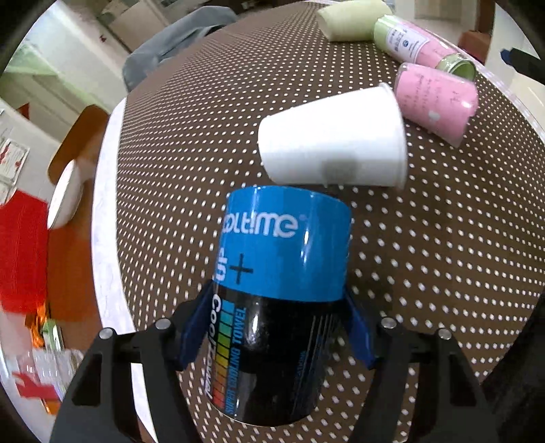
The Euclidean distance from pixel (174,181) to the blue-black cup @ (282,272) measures 17.1 cm.
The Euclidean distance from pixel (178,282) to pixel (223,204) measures 7.6 cm.
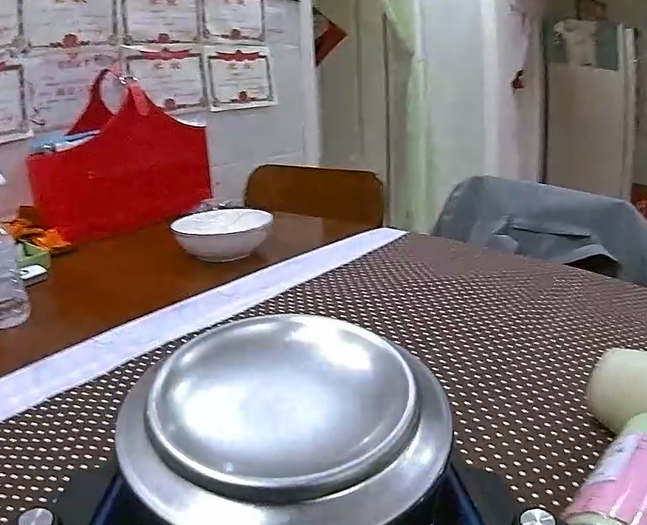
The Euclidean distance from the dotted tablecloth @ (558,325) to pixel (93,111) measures 110.9 cm.
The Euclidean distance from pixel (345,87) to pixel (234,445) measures 260.2 cm.
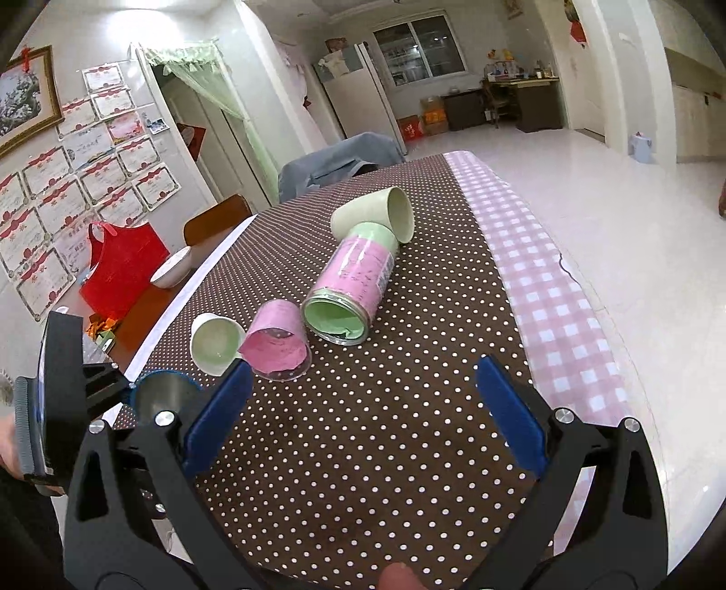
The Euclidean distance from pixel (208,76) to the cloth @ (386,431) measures 249.2 cm.
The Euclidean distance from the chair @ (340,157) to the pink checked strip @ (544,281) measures 90.5 cm.
